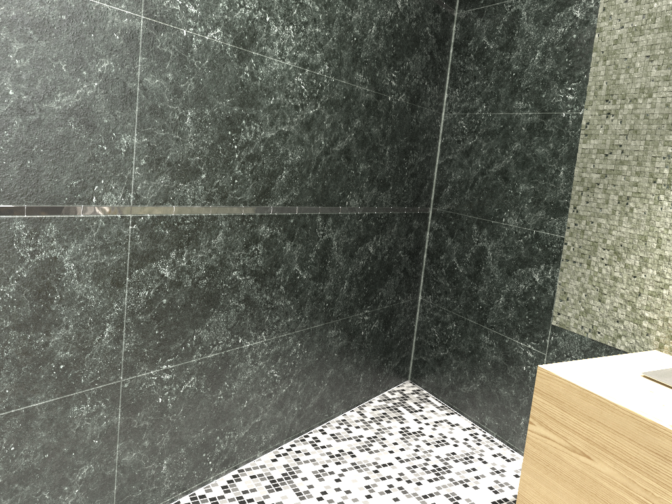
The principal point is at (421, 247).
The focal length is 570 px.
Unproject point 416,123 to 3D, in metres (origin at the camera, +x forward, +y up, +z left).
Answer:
(3.09, 0.67, 0.03)

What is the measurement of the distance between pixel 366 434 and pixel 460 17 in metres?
2.30

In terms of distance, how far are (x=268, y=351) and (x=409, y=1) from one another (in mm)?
1797

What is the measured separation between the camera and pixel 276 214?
7.45ft

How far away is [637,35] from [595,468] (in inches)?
65.1

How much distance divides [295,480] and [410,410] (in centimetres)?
92

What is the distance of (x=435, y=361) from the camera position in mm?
3338

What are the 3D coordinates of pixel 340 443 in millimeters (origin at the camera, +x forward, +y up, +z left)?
(2654, -905, 379)

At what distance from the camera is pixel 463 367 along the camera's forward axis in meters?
3.13

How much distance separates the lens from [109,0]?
156cm

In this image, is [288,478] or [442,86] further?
[442,86]

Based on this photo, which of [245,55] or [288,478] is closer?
[245,55]

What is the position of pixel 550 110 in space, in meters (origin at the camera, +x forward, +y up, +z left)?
(2.66, 0.64, -0.60)

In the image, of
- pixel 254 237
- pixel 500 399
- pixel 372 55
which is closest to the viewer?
pixel 254 237

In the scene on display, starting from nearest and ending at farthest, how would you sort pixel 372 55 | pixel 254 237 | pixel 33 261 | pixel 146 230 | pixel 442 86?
1. pixel 33 261
2. pixel 146 230
3. pixel 254 237
4. pixel 372 55
5. pixel 442 86

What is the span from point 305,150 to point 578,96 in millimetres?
1210

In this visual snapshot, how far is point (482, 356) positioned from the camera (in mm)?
3005

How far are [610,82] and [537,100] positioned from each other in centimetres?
41

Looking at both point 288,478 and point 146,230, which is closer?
point 146,230

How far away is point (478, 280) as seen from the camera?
3041 mm

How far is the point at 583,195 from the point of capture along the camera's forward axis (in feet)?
8.16

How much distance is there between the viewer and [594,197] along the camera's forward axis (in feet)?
7.99

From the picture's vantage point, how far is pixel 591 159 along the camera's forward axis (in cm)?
246
